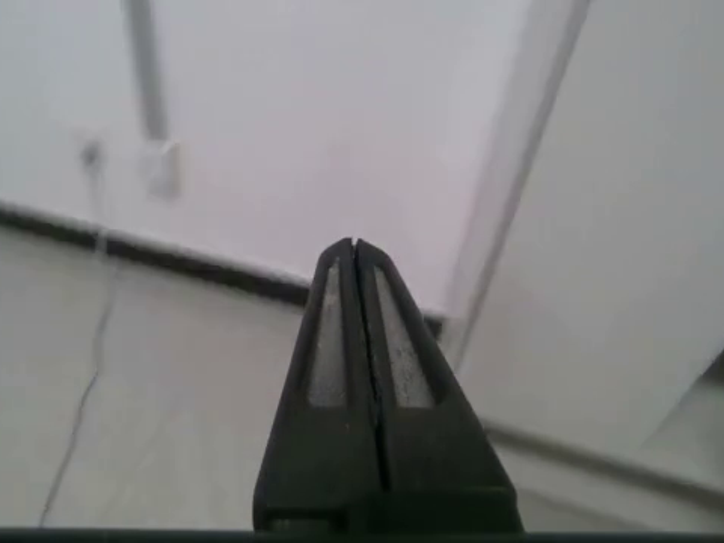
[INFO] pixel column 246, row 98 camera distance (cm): 69.0
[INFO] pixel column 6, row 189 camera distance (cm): 88.3
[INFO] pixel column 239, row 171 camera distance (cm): 75.9
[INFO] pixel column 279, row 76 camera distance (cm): 66.5
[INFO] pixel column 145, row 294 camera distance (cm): 85.9
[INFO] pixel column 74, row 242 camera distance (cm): 91.0
